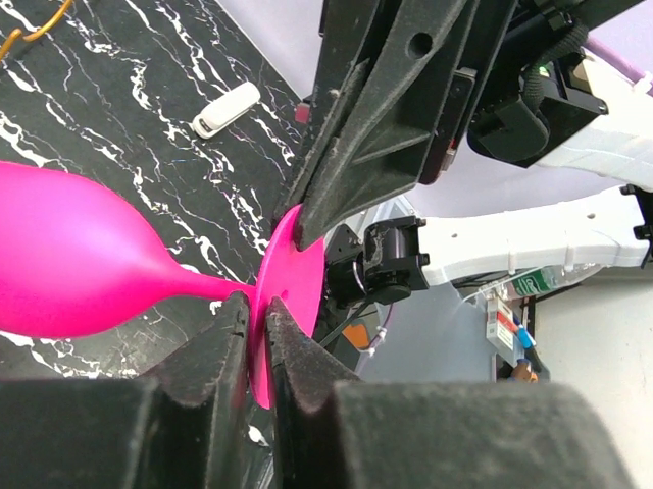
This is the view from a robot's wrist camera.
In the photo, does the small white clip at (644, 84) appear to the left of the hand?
Nope
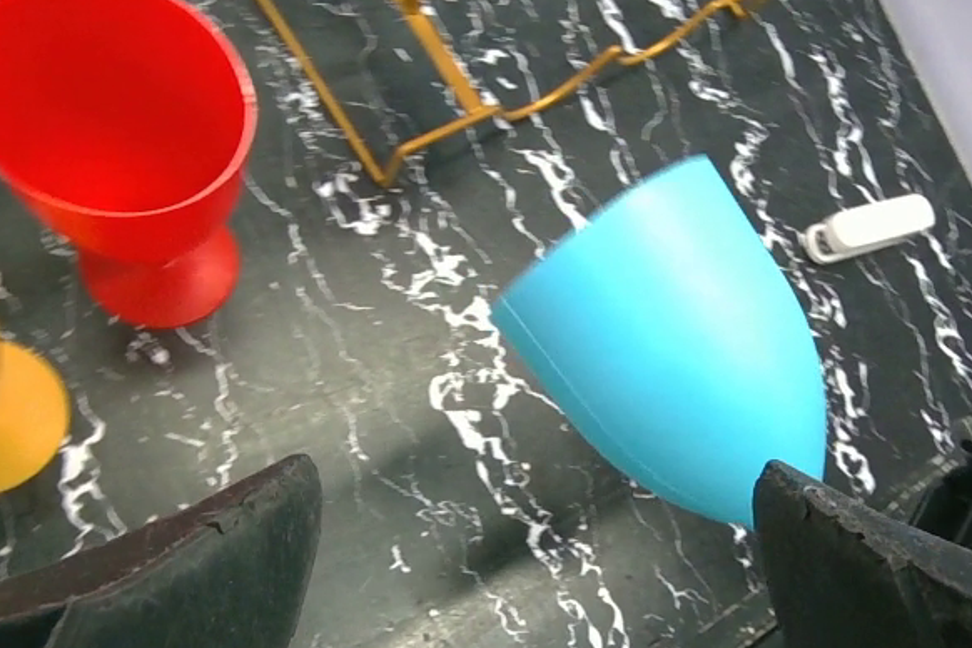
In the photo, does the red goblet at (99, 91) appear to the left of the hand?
Yep
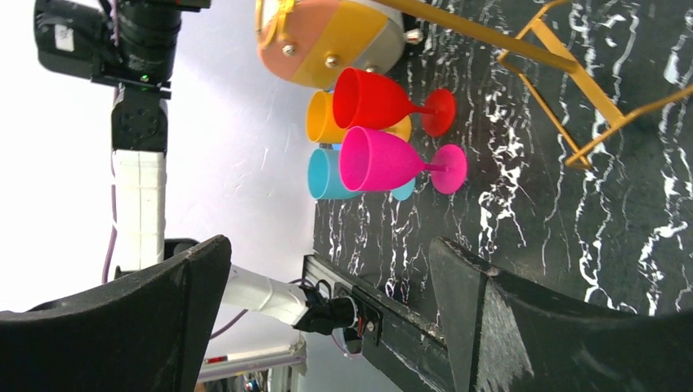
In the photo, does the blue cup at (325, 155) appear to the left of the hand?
Yep
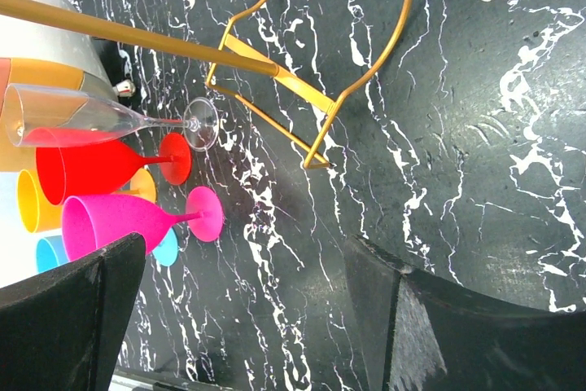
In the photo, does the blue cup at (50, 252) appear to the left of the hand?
Yep
